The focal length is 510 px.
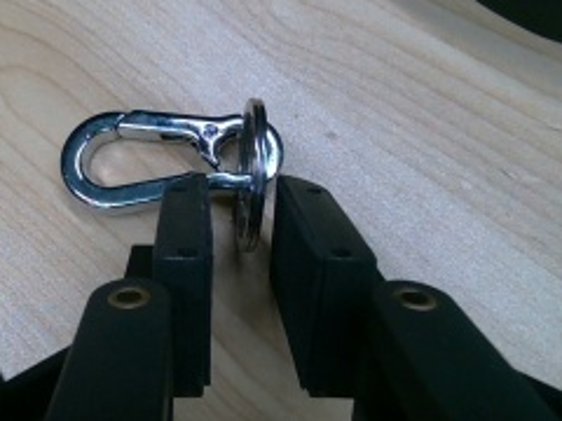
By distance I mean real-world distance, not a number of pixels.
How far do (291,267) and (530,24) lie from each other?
9.4 centimetres

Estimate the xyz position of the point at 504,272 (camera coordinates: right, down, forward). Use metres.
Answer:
(0.047, 0.013, 0.119)

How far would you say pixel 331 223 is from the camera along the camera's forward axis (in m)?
0.082

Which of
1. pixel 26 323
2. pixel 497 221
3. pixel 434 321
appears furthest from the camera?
pixel 497 221

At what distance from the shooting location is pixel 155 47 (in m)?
0.120

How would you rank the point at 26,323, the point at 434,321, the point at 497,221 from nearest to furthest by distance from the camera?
the point at 434,321 < the point at 26,323 < the point at 497,221

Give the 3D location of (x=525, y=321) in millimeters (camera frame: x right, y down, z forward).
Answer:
(51, 23, 117)

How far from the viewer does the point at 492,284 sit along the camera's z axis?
118mm

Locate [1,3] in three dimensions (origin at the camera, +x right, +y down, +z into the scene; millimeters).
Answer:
(-70, -52, 117)

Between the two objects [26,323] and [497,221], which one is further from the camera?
[497,221]

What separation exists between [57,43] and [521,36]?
11.4 centimetres

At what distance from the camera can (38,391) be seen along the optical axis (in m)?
0.062

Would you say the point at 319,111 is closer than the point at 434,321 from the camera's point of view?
No

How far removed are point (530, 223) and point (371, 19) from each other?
60 mm

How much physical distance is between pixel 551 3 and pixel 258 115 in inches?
3.09

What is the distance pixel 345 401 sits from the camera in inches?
4.23

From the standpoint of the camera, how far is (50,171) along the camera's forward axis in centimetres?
10.9

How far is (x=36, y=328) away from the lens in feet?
0.331

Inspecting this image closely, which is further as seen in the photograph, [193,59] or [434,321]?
[193,59]

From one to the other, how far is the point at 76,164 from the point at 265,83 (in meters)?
0.048

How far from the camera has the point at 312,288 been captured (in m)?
0.075

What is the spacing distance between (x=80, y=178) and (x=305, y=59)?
0.060 meters

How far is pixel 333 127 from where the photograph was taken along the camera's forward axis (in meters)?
0.122
